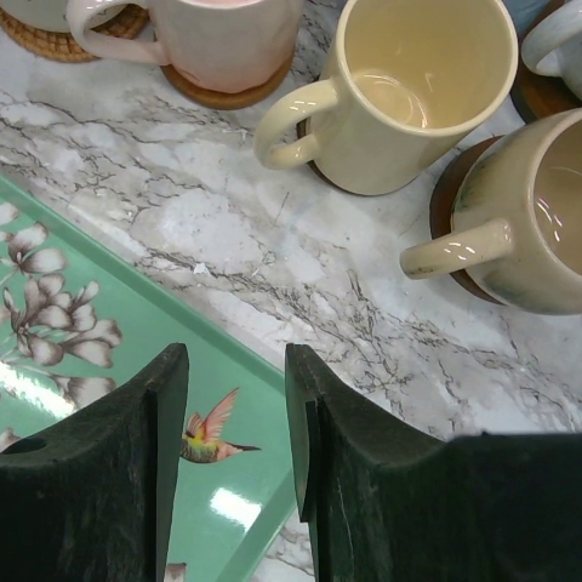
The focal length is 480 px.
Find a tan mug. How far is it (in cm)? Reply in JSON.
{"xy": [531, 245], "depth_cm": 21.2}
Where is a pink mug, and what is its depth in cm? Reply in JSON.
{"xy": [227, 45], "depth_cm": 23.9}
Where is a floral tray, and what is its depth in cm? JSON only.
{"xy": [6, 320], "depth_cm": 28.5}
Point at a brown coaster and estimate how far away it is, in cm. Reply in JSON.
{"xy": [52, 45], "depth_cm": 29.7}
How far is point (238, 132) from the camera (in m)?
0.30
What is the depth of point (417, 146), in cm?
21.8
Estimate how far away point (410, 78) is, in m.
0.28
